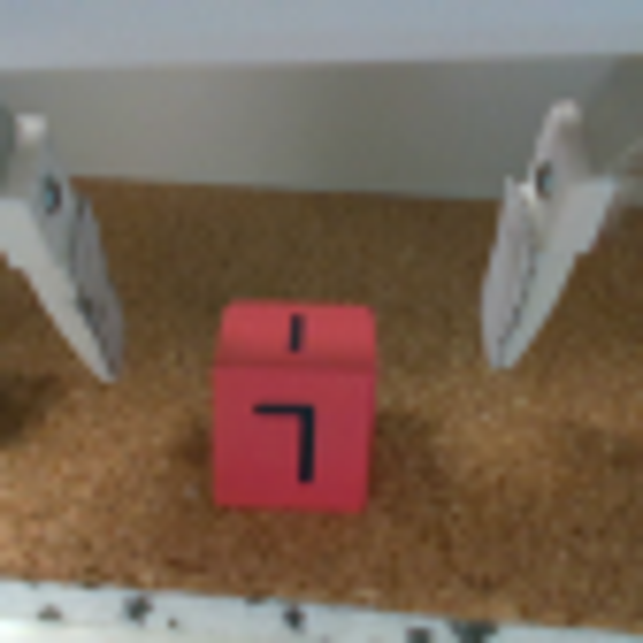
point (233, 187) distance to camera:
0.426 m
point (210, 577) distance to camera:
0.159 m
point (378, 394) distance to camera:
0.227 m
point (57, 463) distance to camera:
0.192 m
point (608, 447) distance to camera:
0.206 m
